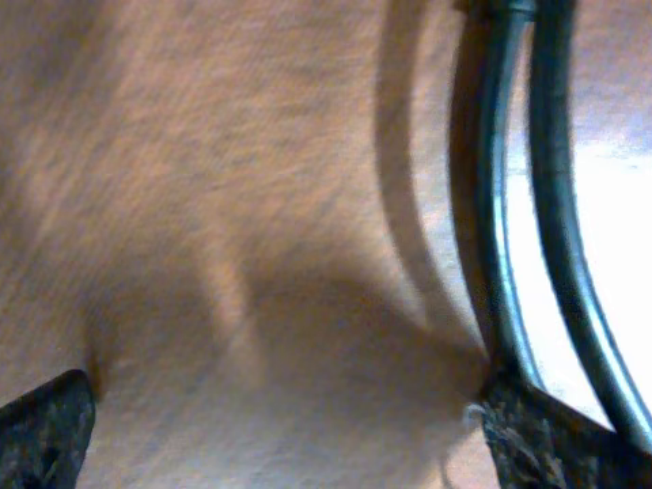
What's the straight distance from the spot at (647, 424) over to the spot at (438, 239) in cm? Answer: 5.5
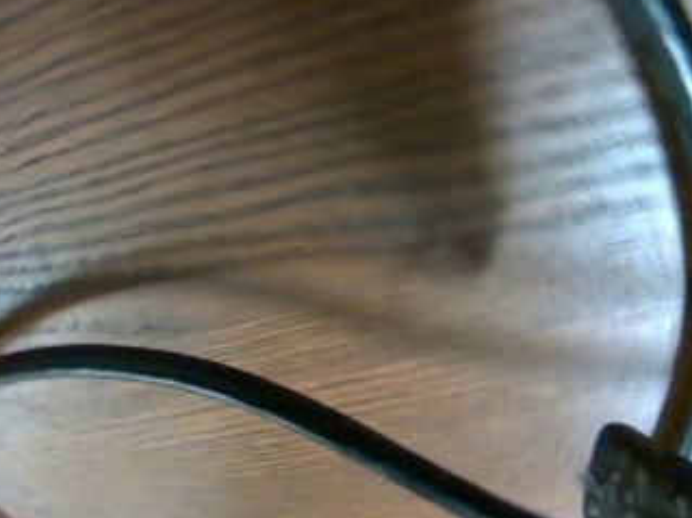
What's the straight distance from the spot at (534, 319) over to the spot at (122, 248) in cm? Answer: 6.9
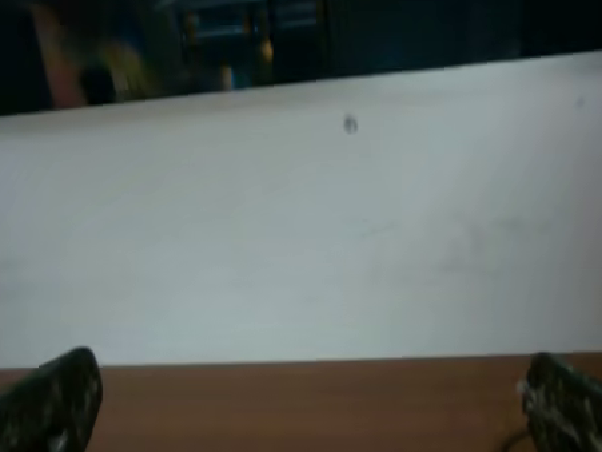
What's the straight distance from the spot at (494, 273) over to the spot at (389, 262) in cm? Answer: 14.1
